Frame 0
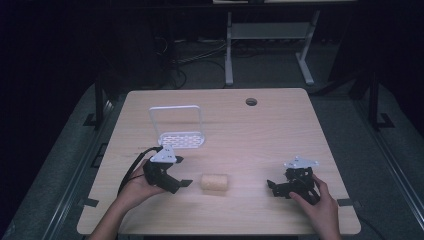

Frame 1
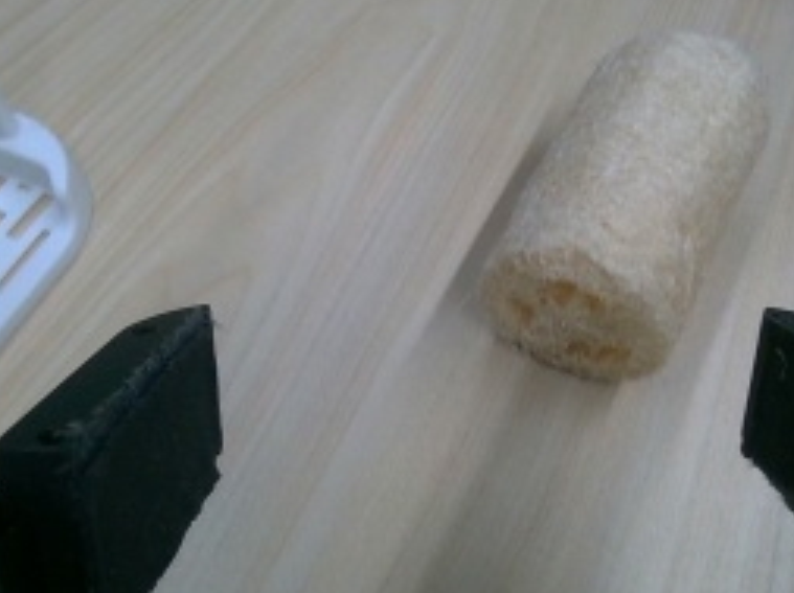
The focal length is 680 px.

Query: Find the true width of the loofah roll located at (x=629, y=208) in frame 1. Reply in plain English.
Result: Roughly 43 mm.
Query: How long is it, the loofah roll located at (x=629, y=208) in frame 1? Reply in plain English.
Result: Best guess, 91 mm.
